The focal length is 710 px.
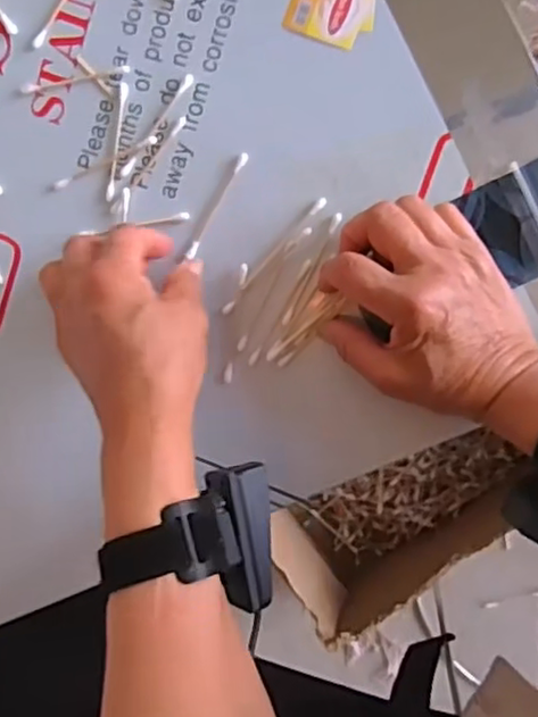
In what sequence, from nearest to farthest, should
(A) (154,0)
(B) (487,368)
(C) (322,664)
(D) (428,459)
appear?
1. (B) (487,368)
2. (A) (154,0)
3. (D) (428,459)
4. (C) (322,664)

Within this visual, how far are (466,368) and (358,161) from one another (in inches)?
5.31

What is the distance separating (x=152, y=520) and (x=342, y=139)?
0.774ft

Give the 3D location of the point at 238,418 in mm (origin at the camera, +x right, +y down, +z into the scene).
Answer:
(-19, 35, 440)

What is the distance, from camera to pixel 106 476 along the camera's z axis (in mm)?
358

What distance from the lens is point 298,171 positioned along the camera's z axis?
412 millimetres

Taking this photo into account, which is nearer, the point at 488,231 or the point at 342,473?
the point at 488,231

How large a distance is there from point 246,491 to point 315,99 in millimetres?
226

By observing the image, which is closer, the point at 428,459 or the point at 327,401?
the point at 327,401

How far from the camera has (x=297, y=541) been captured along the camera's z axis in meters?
0.86

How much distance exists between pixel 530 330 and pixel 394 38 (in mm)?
183

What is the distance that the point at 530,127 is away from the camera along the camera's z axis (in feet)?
1.27

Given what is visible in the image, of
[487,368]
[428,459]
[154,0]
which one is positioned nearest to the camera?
[487,368]

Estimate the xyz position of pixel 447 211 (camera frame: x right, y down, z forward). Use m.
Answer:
(0.098, -0.081, 0.386)

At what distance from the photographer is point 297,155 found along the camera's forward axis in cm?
41.0

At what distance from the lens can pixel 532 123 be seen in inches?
15.25

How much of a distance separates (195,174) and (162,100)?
49 mm

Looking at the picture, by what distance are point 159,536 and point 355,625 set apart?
50.0 cm

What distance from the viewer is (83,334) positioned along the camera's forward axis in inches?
14.40

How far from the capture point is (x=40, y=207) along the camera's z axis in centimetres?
43.8

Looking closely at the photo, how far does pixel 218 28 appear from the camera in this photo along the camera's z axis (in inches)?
15.97

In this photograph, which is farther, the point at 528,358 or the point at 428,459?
the point at 428,459

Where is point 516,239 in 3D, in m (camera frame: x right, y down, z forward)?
(0.140, -0.069, 0.401)
